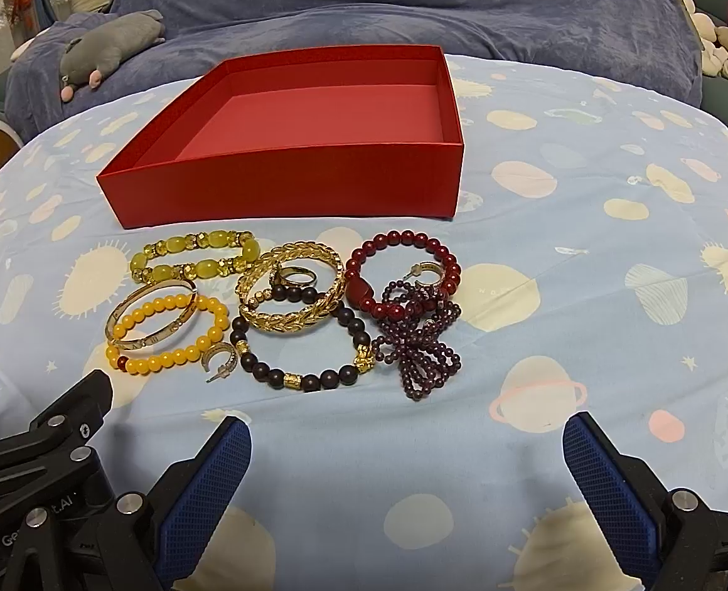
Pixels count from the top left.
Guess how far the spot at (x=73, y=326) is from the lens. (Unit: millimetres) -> I'd say 196 mm.
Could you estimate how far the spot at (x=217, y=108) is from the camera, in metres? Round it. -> The spot at (x=217, y=108) sits about 0.37 m away.
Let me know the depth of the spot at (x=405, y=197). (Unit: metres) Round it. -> Depth: 0.22 m.
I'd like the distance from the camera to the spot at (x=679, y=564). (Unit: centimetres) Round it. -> Close to 4 cm.
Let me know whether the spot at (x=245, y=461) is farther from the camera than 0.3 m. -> No
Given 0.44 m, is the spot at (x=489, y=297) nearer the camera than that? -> Yes
